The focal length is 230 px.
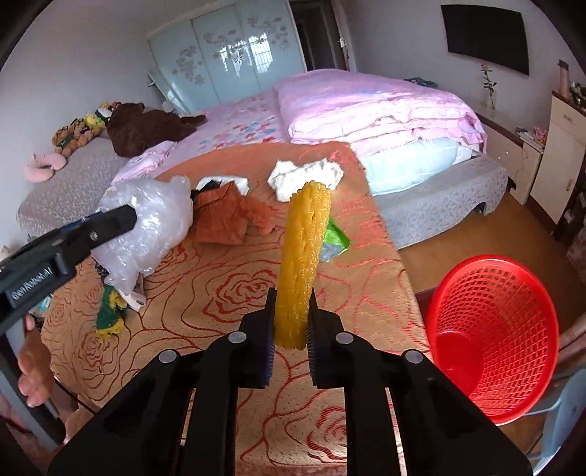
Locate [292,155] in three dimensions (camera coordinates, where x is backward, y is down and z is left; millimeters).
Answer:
(-370, -148, -3)

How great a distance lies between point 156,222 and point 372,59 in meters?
3.960

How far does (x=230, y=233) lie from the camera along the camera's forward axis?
0.234 metres

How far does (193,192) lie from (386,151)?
0.672m

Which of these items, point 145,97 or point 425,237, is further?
point 145,97

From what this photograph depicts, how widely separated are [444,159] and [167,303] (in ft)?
3.169

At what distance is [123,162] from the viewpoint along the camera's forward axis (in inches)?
44.86

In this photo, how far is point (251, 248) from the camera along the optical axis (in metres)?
0.237

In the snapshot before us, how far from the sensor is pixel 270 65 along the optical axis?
2689mm

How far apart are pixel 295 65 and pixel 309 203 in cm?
376.4

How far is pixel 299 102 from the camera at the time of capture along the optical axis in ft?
2.387

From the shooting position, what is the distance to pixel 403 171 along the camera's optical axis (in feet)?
2.350

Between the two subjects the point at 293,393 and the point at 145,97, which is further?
the point at 145,97

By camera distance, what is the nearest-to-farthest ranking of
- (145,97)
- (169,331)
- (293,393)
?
1. (293,393)
2. (169,331)
3. (145,97)

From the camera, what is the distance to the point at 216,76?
8.795ft

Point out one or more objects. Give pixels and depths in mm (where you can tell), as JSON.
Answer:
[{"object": "red mesh basket", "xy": [490, 341]}, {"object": "yellow foam net sleeve", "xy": [302, 256]}, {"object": "orange rose-patterned tablecloth", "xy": [226, 293], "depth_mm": 202}]

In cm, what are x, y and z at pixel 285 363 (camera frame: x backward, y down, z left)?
(-14.9, 9.0, 0.4)

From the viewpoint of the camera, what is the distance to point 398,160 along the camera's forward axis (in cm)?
68.9
